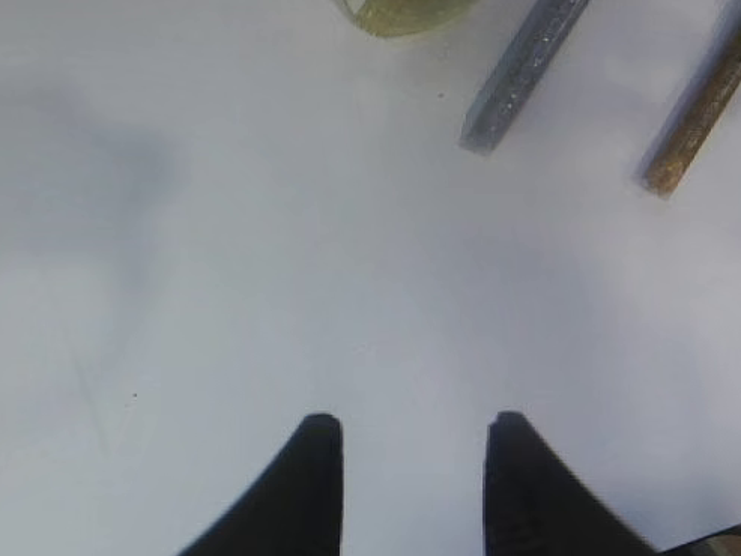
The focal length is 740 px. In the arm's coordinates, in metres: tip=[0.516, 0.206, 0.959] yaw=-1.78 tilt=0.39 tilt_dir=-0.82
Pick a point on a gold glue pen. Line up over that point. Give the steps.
Gold glue pen: pixel (669, 166)
Where the gripper would land: (303, 324)
Error right in the picture ≈ 0.166 m
Error up in the picture ≈ 0.069 m
Picture right, in the arm's axes = (cos(yaw), sin(yaw)) = (cos(-1.78), sin(-1.78)) = (-0.208, -0.978)
Picture up, in the arm's axes = (-sin(yaw), cos(yaw)) = (0.978, -0.208)
Move = error right × picture right + error up × picture up = 0.166 × (-0.208, -0.978) + 0.069 × (0.978, -0.208) = (0.033, -0.177) m
New position = tip + move = (0.516, 0.206) + (0.033, -0.177) = (0.549, 0.029) m
Distance to move = √(0.033² + (-0.177)²) = 0.180 m
Lined up already (within 0.02 m)? 0.180 ≥ 0.02, so no
